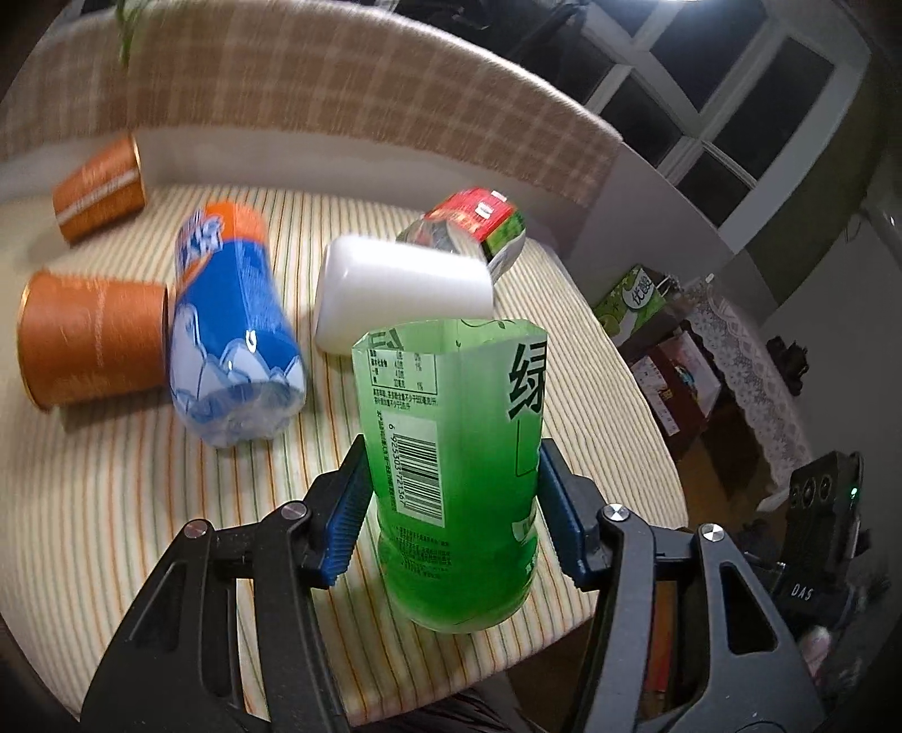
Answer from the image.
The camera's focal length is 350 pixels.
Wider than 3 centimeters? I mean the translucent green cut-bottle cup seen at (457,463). Yes.
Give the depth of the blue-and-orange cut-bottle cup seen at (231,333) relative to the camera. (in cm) 12.1 centimeters.
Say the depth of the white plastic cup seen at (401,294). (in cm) 17.9 centimeters.
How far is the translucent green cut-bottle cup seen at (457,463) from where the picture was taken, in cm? 8.1 centimeters.
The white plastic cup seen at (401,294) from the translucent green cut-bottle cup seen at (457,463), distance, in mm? 118 millimeters.
